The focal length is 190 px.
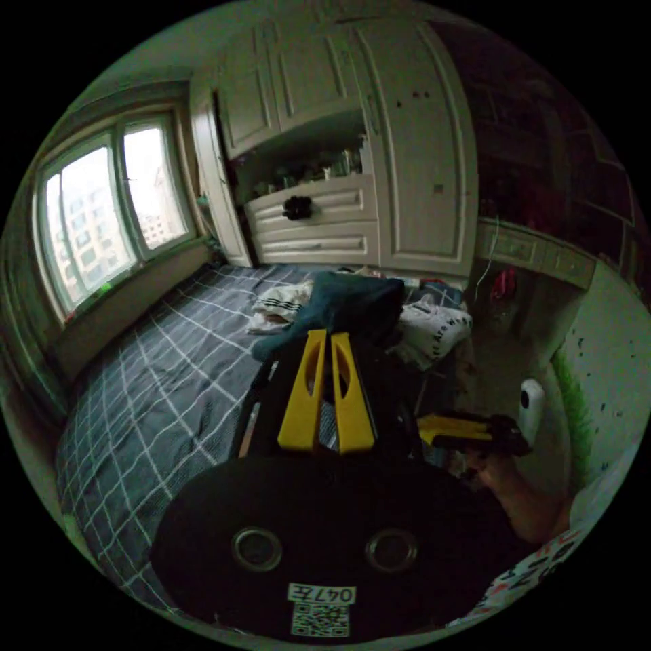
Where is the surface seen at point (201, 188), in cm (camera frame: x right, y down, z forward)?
(-157.6, -178.8, 166.8)

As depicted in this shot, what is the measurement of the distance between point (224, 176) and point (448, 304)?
2.202m

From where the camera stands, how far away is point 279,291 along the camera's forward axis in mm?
1182

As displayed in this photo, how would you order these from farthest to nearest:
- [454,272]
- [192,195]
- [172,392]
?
1. [192,195]
2. [454,272]
3. [172,392]

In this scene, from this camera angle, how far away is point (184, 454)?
21.36 inches

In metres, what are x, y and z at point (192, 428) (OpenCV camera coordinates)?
(-0.577, 0.414, 0.642)

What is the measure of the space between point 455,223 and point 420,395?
99.4cm

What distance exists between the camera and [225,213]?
1.672 meters

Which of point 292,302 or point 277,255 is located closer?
point 292,302

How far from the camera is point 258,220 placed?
1647 mm

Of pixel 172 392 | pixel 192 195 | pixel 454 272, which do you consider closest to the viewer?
pixel 172 392

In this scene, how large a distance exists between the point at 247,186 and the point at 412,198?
161.9 cm

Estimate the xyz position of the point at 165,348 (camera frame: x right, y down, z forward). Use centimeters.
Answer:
(-118.5, 12.6, 110.8)

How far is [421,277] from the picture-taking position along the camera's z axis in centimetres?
124.6

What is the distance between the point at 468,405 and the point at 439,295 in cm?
70.8

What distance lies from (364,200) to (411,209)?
339 millimetres

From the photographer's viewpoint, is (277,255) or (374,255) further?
(277,255)

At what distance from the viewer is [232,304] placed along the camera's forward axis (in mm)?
1446

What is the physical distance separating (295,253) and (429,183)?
4.136 ft

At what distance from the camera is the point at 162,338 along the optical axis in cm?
121.9

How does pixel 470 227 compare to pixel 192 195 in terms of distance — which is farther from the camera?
pixel 192 195

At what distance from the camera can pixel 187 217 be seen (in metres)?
1.910

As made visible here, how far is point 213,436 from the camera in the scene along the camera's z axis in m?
0.617
